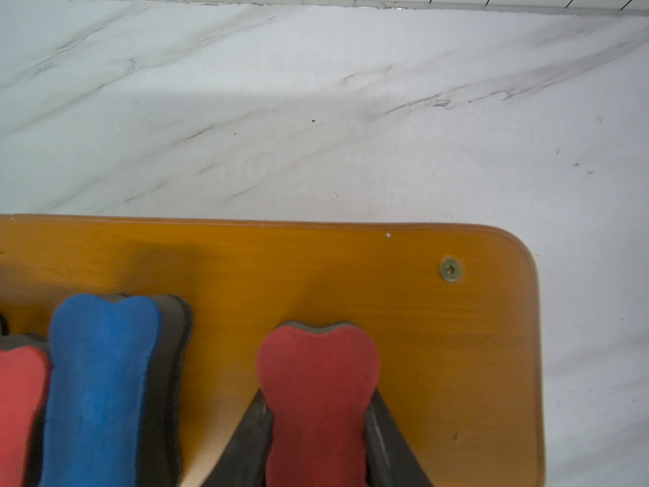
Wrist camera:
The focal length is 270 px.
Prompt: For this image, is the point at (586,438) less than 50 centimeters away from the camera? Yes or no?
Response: Yes.

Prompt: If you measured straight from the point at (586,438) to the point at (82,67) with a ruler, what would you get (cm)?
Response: 57

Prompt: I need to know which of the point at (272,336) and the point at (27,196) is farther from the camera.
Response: point at (27,196)

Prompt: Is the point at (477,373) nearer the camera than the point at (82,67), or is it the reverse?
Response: point at (477,373)

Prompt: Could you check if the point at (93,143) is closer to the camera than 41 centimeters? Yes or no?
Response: Yes.

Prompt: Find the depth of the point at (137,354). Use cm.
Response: 8

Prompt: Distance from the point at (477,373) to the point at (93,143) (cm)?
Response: 36

